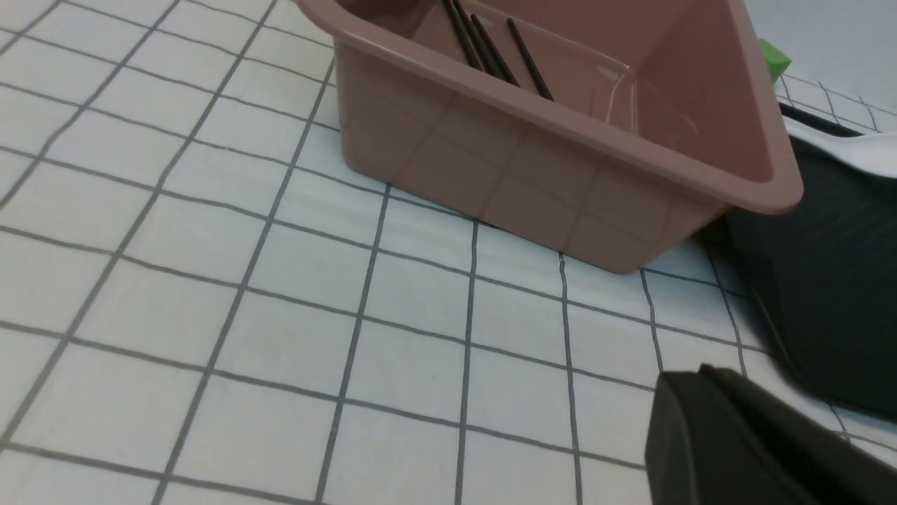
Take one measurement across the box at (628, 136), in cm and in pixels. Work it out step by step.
Physical size ≈ 20.9 cm
Opposite edges: (340, 136), (788, 136)
Size in pixels = 788 - 340 = 448 px
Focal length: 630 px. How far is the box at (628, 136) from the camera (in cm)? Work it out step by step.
Depth = focal length · physical size / size in pixels = 630 · 20.9 / 448 = 29.4 cm
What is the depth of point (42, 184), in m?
0.254
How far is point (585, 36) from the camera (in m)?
0.494
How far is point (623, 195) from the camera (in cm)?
27.6
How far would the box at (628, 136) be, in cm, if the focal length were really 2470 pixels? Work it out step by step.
Depth = focal length · physical size / size in pixels = 2470 · 20.9 / 448 = 115.2 cm
